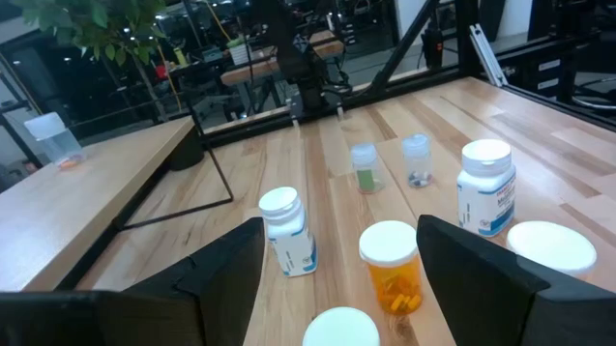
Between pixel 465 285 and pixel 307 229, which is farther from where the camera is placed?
pixel 307 229

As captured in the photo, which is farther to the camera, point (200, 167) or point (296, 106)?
point (296, 106)

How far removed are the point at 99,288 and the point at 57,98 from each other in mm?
3538

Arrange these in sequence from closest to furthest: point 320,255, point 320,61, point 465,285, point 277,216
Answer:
point 465,285 < point 277,216 < point 320,255 < point 320,61

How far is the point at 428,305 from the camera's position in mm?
250

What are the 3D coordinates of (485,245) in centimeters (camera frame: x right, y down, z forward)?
(4.5, 1.8, 7.8)

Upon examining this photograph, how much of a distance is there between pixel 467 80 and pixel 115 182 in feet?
2.269

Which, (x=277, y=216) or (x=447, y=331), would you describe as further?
(x=277, y=216)

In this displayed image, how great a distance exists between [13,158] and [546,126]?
3.723m

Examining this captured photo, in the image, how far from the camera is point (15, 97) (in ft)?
9.272

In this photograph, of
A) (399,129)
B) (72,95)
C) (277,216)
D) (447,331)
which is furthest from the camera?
(72,95)

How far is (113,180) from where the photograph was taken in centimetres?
28.8

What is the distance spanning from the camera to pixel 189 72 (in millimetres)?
3091

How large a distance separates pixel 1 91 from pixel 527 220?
388.8 cm

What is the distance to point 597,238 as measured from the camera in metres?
0.260

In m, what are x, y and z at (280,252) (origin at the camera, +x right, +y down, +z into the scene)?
(-0.026, 0.078, 0.304)

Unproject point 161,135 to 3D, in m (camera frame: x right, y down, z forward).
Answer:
(-0.180, -0.046, 0.387)

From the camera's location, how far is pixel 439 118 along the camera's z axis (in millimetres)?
554

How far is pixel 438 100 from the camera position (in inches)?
24.91

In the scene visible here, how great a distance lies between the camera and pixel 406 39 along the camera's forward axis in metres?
0.714

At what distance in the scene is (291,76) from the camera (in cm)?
67.7

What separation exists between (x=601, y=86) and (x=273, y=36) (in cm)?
222.9

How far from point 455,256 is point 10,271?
9.77 inches
